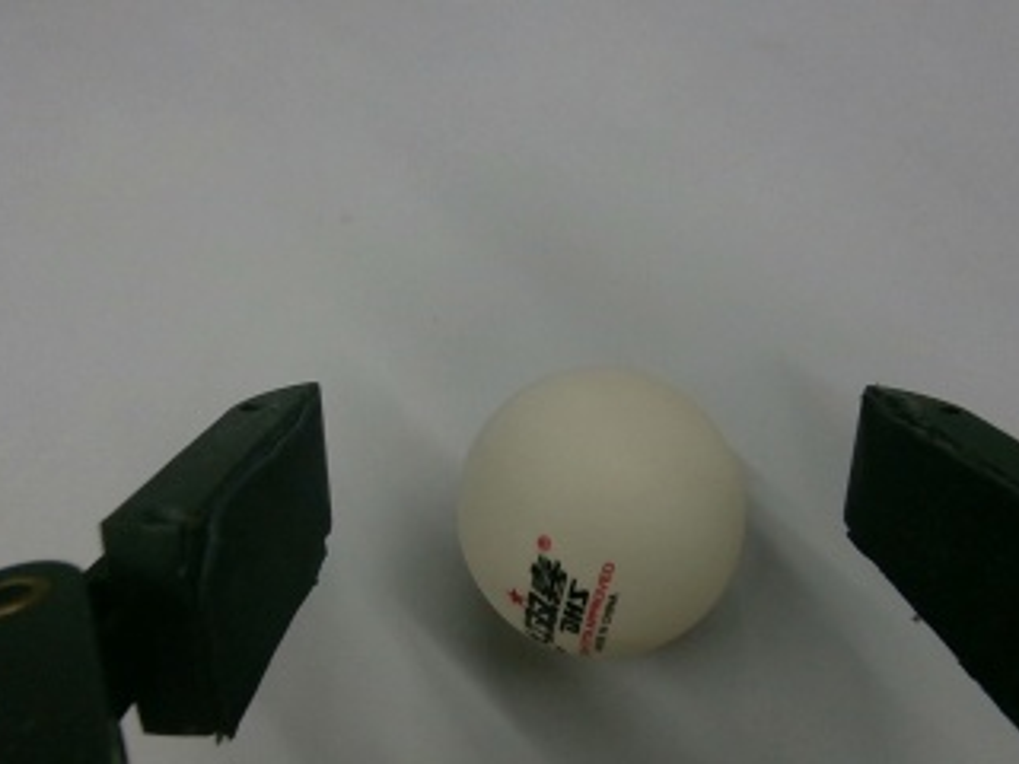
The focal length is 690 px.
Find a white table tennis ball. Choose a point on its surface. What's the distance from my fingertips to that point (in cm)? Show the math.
Where the fingertips would meet: pixel (585, 421), depth ≈ 11.2 cm
White table tennis ball: pixel (600, 510), depth ≈ 7.9 cm
Forward = object depth - fingertip depth = 7.9 - 11.2 = -3.3 cm
Right of the fingertips ≈ -0.1 cm
Down from the fingertips ≈ 0.8 cm
Distance = sqrt(forward^2 + right^2 + down^2) = sqrt((-3.3)^2 + (-0.1)^2 + 0.8^2) = 3.4 cm
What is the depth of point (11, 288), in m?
0.133
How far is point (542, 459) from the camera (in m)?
0.082
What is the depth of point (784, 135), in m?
0.150
